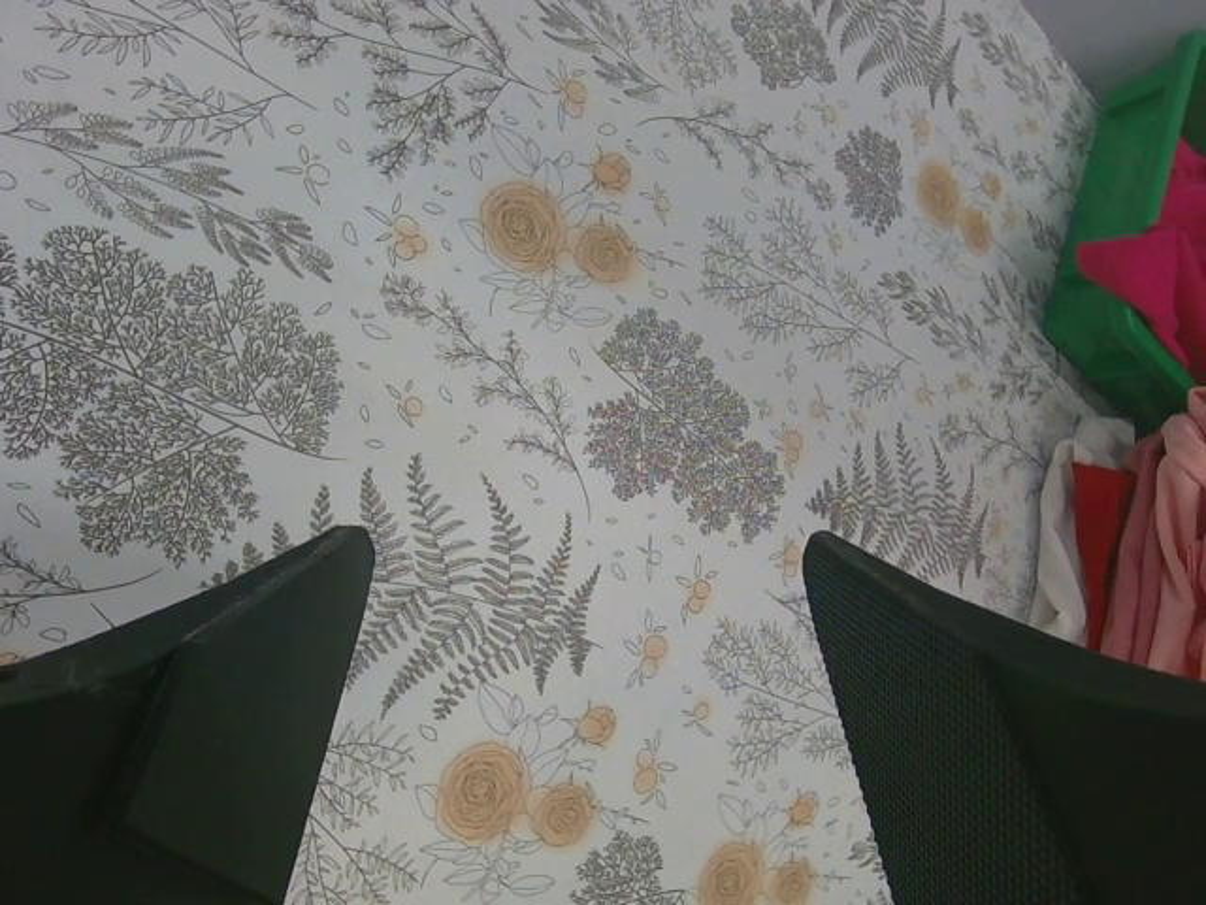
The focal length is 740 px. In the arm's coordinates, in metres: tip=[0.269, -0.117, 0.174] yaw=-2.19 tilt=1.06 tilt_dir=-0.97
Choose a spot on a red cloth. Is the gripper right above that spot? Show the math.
Red cloth: pixel (1103, 491)
Spot straight below the gripper: (375, 533)
Gap right in the image ≈ 0.433 m
Gap up in the image ≈ 0.023 m
Image right, in the arm's axes = (cos(yaw), sin(yaw)) = (cos(-2.19), sin(-2.19)) = (-0.580, -0.814)
Image up, in the arm's axes = (-sin(yaw), cos(yaw)) = (0.814, -0.580)
Move = gap right × image right + gap up × image up = 0.433 × (-0.580, -0.814) + 0.023 × (0.814, -0.580) = (-0.232, -0.366) m
Target = tip + move = (0.269, -0.117) + (-0.232, -0.366) = (0.037, -0.483) m
Distance to move = √((-0.232)² + (-0.366)²) = 0.433 m
Lined up (within 0.02 m)? 0.433 ≥ 0.02, so no
